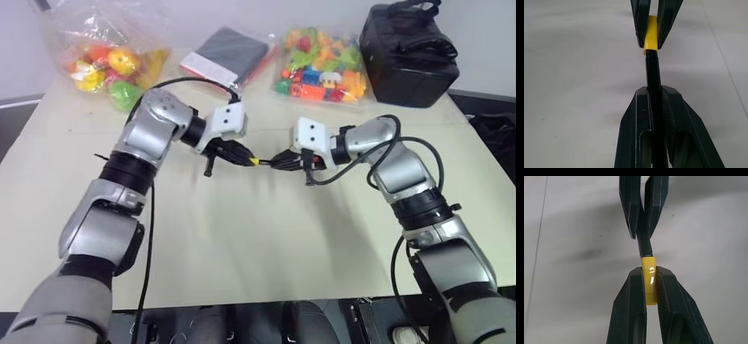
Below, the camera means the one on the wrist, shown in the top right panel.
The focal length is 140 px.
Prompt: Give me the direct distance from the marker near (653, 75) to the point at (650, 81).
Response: Looks like 0.2 inches.

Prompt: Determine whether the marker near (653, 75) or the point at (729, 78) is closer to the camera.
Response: the marker near (653, 75)

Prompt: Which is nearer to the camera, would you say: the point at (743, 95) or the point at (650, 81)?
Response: Closer: the point at (650, 81)

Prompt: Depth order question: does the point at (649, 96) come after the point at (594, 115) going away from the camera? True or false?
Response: false

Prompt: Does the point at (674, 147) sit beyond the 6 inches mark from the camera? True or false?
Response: false

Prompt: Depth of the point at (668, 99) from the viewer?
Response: Somewhere near 2.8 inches.

